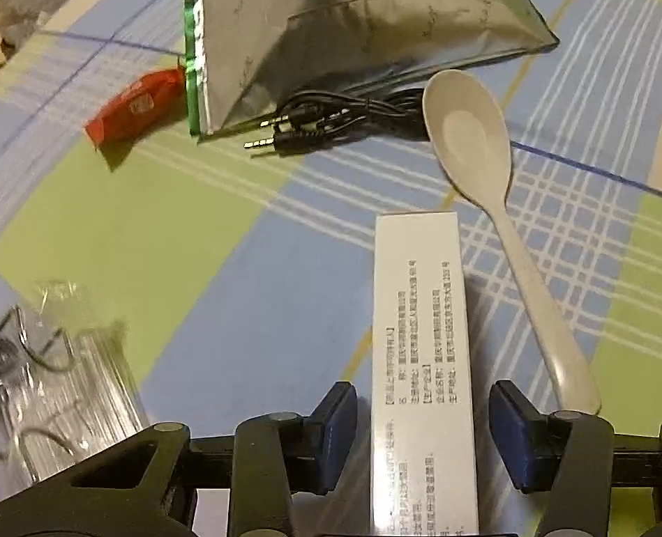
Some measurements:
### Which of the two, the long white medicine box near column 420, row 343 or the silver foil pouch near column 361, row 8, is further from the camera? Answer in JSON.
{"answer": "silver foil pouch"}

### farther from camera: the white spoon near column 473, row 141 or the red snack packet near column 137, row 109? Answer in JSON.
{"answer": "red snack packet"}

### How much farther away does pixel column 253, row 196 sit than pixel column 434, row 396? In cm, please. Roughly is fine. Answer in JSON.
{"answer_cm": 11}

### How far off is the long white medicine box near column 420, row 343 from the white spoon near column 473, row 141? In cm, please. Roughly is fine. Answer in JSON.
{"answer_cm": 12}

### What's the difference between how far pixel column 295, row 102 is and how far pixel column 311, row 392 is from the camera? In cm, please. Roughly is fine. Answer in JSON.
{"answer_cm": 6}

